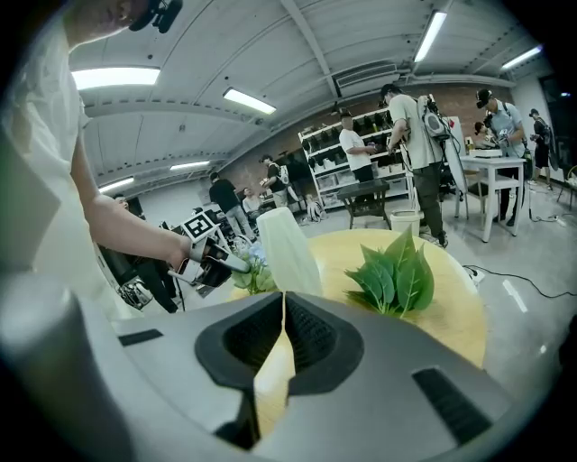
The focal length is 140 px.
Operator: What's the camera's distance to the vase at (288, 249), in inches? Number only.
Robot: 6.8
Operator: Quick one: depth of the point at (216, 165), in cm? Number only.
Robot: 461.9
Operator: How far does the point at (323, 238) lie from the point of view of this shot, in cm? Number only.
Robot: 52.9
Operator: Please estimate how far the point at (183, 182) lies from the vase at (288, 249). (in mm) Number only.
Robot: 5912
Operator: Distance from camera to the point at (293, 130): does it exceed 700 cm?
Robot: Nope
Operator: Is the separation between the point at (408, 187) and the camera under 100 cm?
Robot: Nope
